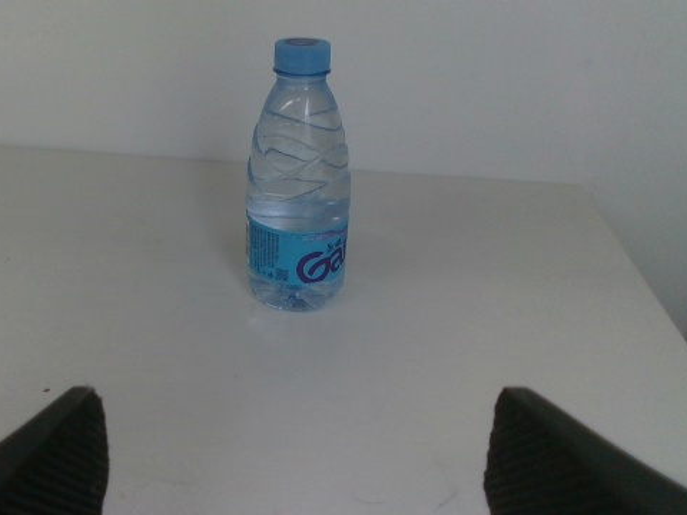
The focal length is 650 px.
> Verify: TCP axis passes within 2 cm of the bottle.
nope
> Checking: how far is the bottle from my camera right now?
38.2 cm
